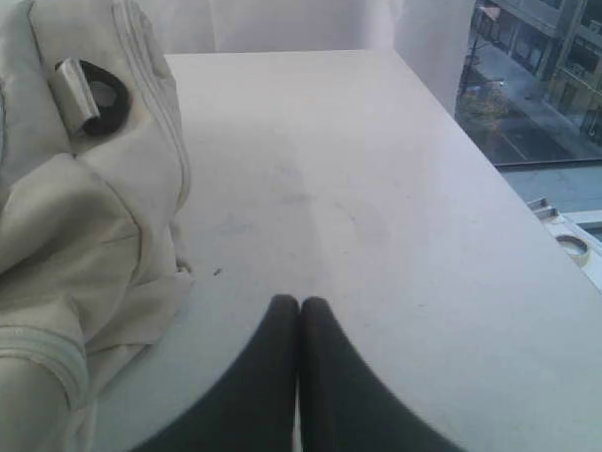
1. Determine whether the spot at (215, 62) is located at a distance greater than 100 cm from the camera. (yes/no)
no
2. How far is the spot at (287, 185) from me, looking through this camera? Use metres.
It's about 0.444 m away.
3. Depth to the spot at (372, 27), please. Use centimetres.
76.8 cm or so.
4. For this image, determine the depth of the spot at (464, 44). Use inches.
Maybe 31.2 in.
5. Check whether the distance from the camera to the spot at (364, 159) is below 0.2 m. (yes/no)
no
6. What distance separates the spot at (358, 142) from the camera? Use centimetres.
Approximately 50.5 cm.
